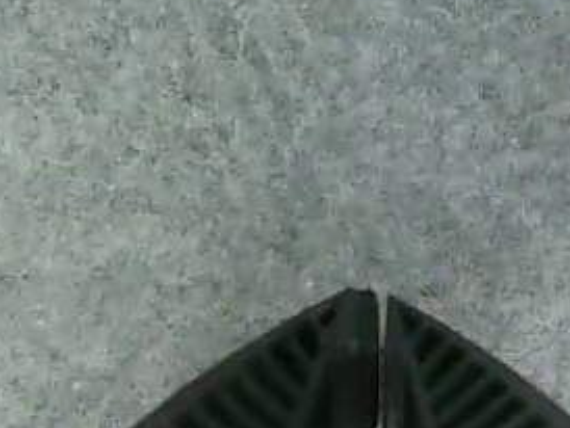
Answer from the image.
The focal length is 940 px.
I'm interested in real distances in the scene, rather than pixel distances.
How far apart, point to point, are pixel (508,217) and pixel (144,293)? 99 mm
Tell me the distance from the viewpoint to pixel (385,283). 252 mm
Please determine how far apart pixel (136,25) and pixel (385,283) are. 92 mm
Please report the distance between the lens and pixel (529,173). 238 mm
